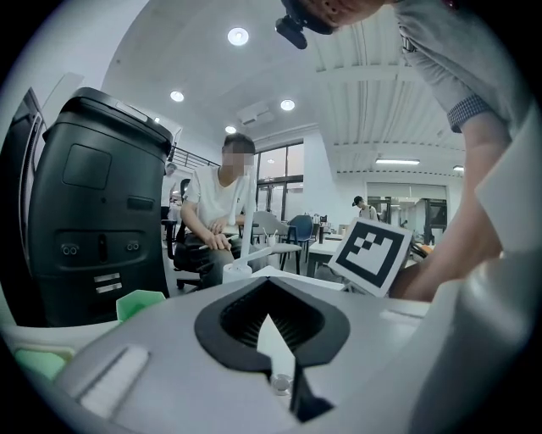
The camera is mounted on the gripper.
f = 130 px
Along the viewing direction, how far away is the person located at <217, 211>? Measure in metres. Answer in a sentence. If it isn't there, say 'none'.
In camera coordinates, the person located at <217, 211> has a depth of 0.75 metres.
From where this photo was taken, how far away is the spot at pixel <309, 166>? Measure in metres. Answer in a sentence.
The distance from the camera to the spot at pixel <309, 166> is 4.69 metres.
